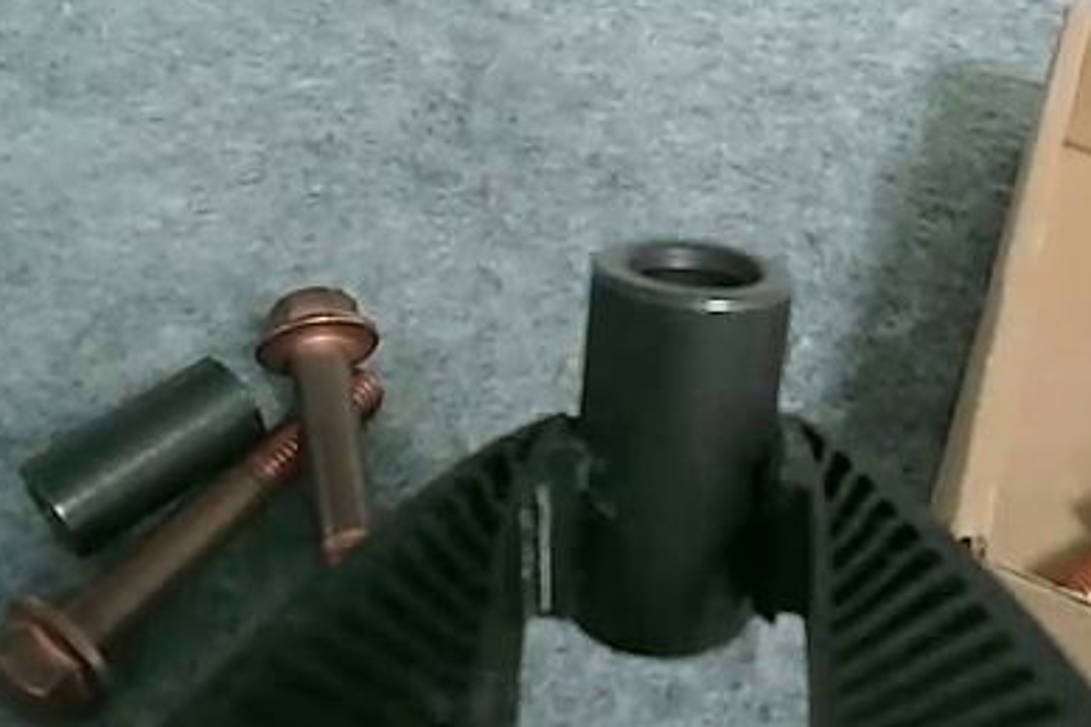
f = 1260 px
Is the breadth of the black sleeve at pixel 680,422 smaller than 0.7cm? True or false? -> False
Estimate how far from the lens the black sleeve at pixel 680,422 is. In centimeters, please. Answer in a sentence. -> Measured from the camera, the black sleeve at pixel 680,422 is 11.7cm away.
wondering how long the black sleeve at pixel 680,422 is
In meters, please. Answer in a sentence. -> Lengthwise, the black sleeve at pixel 680,422 comes in at around 0.041m.
